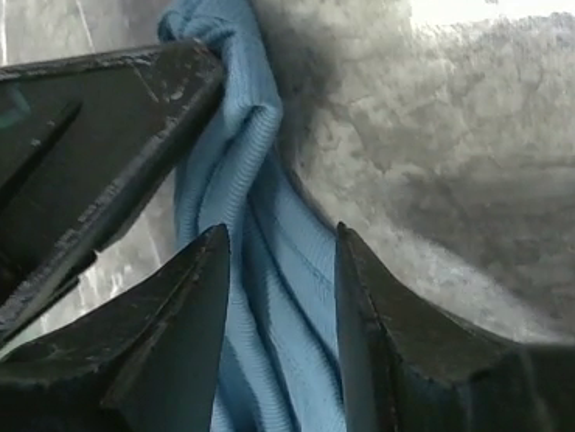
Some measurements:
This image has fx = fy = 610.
- the surface at (129,132) vs the surface at (550,229), which is further away
- The surface at (129,132)
- Q: distance between the surface at (146,173) and the surface at (496,165) (centimetres)?
- 8.4 centimeters
- The surface at (342,20) is how far from the camera (centimetres)?
- 14.5 centimeters
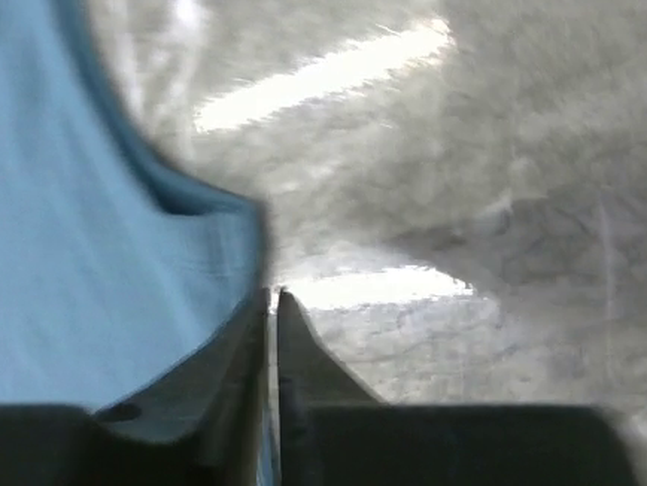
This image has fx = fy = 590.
- the surface at (315,361) vs the surface at (371,167), which is further away
- The surface at (371,167)
- Q: distance between the surface at (70,243) and the surface at (619,410) (centimetres)?
- 19.5 centimeters
- The surface at (474,264) is how far from the camera (centimetres)?
- 15.8 centimeters
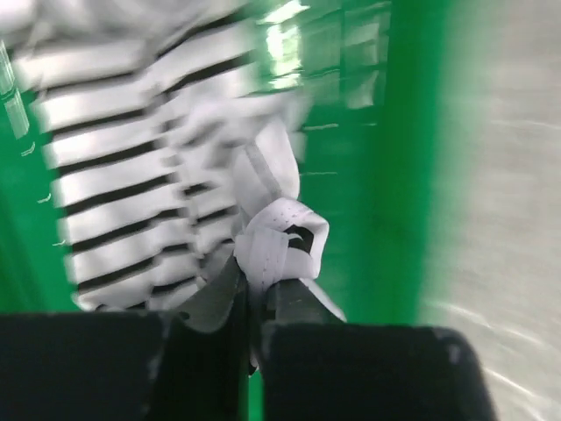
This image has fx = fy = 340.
- the surface at (395,67) vs the surface at (491,199), which is further away
- The surface at (491,199)
- Q: distance between the surface at (556,312) and the surface at (491,199) (centimetres)?
- 14.4 centimeters
- The surface at (502,231) is how far from the camera (centimetres)?
- 25.6 centimeters
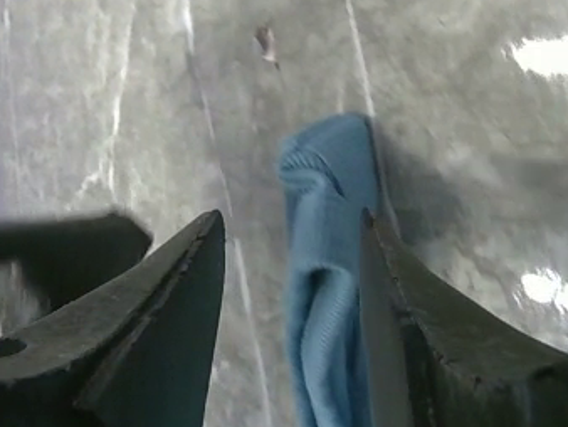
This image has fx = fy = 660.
- Q: distance between the surface at (284,173) and the surface at (503,173) (centimetres)?
- 6.5 centimeters
- The surface at (540,300) is how far from the camera (centimetres)?
- 15.5 centimeters
